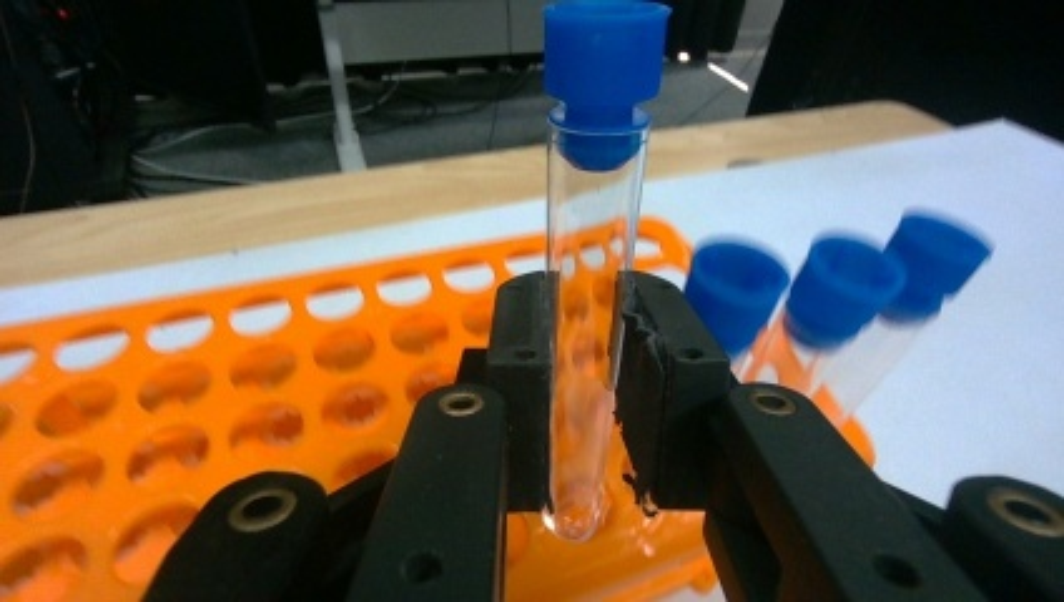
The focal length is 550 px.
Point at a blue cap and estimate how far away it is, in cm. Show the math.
Position in the image: (736, 279)
Endpoints: (692, 266), (769, 318)
Apparent size = √((769 − 692)² + (318 − 266)²) = 93 px
Actual size ≈ 1.6 cm
Depth = focal length × actual size / apparent size = 550 × 1.6 / 93 = 9.5 cm
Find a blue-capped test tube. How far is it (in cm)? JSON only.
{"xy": [603, 43], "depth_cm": 6.0}
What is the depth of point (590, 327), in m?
0.078
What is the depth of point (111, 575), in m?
0.113
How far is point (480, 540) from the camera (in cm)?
5.0
